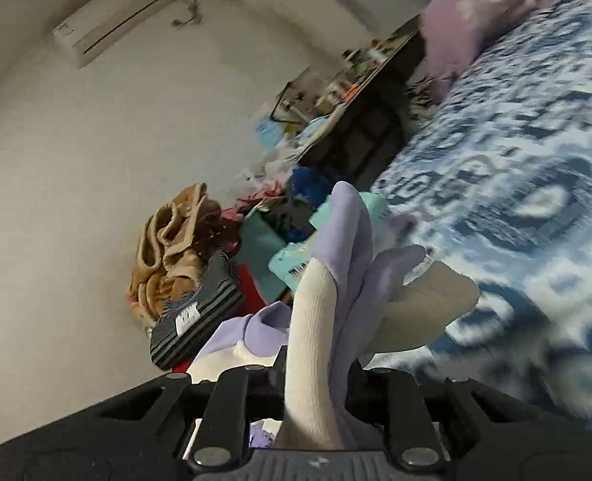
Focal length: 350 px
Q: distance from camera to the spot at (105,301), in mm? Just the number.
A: 1477
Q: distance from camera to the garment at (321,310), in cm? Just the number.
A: 9
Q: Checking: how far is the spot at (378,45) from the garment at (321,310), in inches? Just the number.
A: 76
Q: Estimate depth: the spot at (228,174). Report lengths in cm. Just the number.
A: 177
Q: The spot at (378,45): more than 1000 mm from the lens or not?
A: Yes.
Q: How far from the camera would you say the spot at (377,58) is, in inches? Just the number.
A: 62
